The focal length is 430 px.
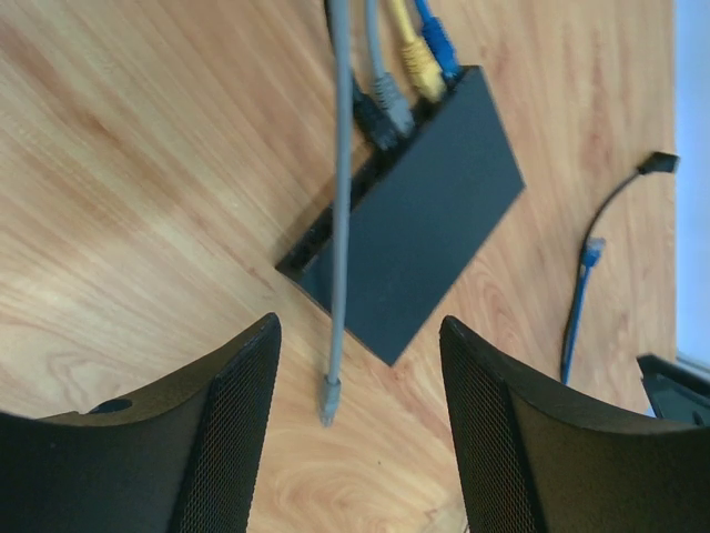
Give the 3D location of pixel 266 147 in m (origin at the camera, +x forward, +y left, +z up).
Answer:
(0.205, 0.045, 0.058)

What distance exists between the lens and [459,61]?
0.262 m

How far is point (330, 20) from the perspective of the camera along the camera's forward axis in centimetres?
19.3

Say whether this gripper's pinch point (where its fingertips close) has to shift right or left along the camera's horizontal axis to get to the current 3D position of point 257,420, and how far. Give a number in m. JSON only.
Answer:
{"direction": "left", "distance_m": 0.028}

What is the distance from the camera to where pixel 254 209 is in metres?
0.211

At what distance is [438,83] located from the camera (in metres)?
0.235

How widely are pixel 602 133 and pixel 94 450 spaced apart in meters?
0.453

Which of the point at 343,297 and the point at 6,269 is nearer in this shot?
the point at 6,269

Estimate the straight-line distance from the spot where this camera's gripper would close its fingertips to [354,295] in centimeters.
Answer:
8.5

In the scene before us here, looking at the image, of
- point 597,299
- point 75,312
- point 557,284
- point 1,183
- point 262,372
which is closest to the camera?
point 262,372

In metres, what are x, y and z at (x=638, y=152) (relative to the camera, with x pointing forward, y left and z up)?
(0.454, -0.293, 0.124)

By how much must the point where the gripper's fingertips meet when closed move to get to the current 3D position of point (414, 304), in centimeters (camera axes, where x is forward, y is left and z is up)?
(11.8, -3.3, -0.1)

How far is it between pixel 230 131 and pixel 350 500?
11.08 inches

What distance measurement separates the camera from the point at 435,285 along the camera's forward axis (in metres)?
0.274

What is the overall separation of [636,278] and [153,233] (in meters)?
0.593

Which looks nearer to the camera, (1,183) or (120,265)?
(1,183)

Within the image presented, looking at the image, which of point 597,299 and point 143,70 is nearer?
point 143,70

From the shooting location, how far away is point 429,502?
0.410 meters

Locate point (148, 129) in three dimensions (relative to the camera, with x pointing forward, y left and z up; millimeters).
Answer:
(172, 86, 56)

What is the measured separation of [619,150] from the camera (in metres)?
0.426

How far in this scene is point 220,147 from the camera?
0.192 m

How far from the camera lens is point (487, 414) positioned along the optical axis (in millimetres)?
95

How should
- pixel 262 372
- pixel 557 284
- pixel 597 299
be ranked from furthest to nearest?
pixel 597 299 → pixel 557 284 → pixel 262 372

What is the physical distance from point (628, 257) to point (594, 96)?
24.7cm

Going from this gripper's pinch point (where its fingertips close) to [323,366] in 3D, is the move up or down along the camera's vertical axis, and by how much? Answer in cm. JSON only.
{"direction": "down", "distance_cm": 4.1}

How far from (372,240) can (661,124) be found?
0.425m

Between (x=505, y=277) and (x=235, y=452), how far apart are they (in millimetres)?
312
